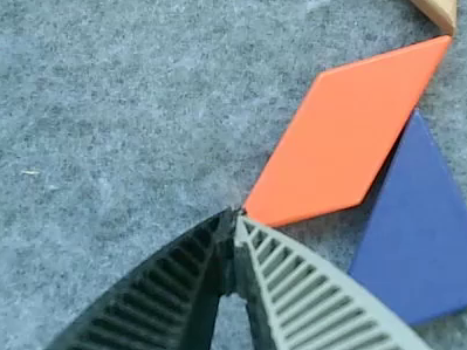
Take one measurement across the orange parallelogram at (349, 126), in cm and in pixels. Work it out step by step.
Real size ≈ 2.5 cm
Edges: (304, 101), (390, 149)
Size in the image = √((390 − 304)² + (149 − 101)²) = 98 px
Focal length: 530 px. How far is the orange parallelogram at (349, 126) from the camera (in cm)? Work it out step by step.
Depth = focal length × real size / size in the image = 530 × 2.5 / 98 = 13.5 cm
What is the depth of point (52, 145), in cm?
15.8
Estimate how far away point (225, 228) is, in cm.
12.2
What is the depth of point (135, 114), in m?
0.15
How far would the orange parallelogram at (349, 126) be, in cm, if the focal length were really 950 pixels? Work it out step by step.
Depth = focal length × real size / size in the image = 950 × 2.5 / 98 = 24.2 cm
